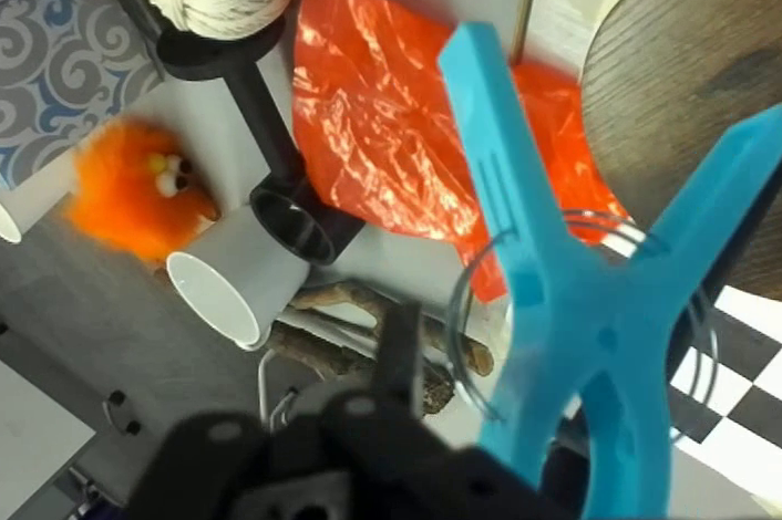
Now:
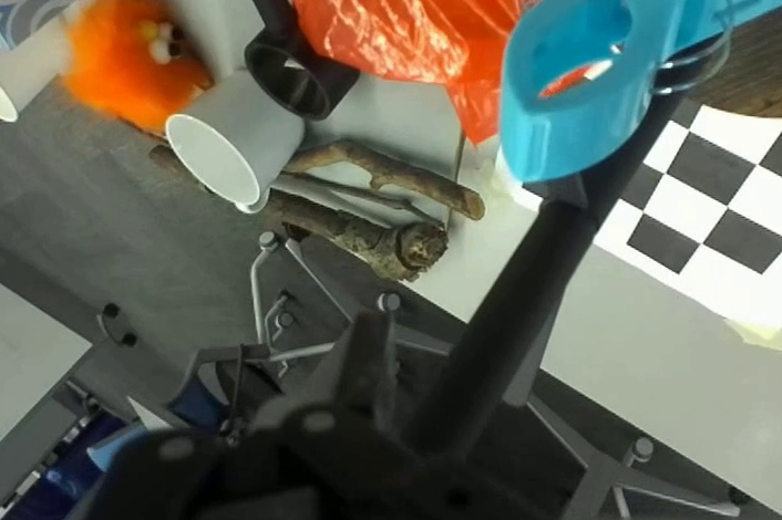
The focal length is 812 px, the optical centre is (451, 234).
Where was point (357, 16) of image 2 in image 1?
[364, 170]
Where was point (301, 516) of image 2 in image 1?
on the gripper
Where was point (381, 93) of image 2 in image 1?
[388, 243]
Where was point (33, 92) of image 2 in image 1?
[36, 218]
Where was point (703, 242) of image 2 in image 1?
[727, 416]
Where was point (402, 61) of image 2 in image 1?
[410, 217]
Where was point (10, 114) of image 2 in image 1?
[14, 235]
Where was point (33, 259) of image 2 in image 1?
[44, 342]
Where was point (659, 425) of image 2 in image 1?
out of view
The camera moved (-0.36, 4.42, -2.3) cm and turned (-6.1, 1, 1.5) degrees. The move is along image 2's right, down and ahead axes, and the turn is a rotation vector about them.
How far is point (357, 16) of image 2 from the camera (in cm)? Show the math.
Match in image 1: (364, 170)
Lens distortion: small
Corrected for the turn = (364, 170) rotated by (6.1, -1, -1.5) degrees = (345, 84)
Parallax in y = 84 - 16 = 68 px
Pixels from centre = 84 - 234 = -150 px
Depth = (focal length · move down - pixels from centre · move ahead) / parallax = (812 · 4.42 - (-150) · (-2.3)) / 68 = (3589.04 - 345) / 68 = 3244.04 / 68 = 47.7 cm
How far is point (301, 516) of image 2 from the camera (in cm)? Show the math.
Match in image 1: it moves with the camera, so can't triangulate
Depth ≈ 11.3 cm
